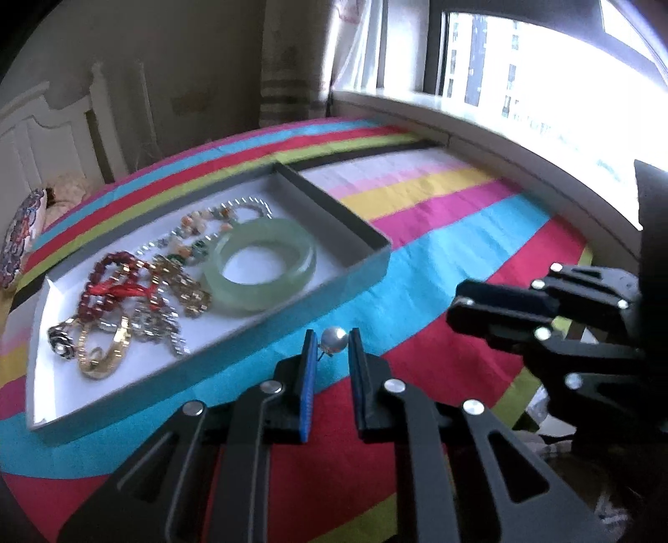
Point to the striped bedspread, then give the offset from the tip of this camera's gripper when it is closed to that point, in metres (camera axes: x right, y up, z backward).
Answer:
(459, 217), offset (0.134, 0.095, -0.112)

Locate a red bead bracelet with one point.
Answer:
(113, 280)

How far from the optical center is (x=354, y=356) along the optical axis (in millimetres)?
102

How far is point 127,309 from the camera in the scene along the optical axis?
5.54 inches

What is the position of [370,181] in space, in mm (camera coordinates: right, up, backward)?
(45, 110, -288)

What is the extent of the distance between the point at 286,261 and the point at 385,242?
73 mm

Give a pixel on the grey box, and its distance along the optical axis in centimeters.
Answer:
(250, 337), 12.7 centimeters

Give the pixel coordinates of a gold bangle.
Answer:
[103,359]

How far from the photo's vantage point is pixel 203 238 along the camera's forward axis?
7.95 inches

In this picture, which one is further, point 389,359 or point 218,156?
point 218,156

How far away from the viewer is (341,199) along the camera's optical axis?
0.847 ft

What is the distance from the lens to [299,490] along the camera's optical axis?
8.9 centimetres

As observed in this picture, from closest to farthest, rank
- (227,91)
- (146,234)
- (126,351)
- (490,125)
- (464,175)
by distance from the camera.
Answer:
(126,351)
(146,234)
(464,175)
(490,125)
(227,91)

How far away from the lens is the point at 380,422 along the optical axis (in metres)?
0.068

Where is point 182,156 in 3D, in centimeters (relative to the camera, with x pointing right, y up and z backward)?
(-29.1, 23.0, -39.7)

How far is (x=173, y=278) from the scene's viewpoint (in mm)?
168

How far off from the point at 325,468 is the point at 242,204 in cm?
23.5

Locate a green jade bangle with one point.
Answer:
[261,272]

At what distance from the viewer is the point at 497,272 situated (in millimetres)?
188

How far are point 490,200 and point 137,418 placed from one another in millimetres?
408

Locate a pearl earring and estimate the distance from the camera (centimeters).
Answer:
[335,339], 12.3 centimeters

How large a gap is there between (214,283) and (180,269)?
1.72 inches

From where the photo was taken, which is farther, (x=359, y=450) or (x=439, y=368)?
(x=439, y=368)
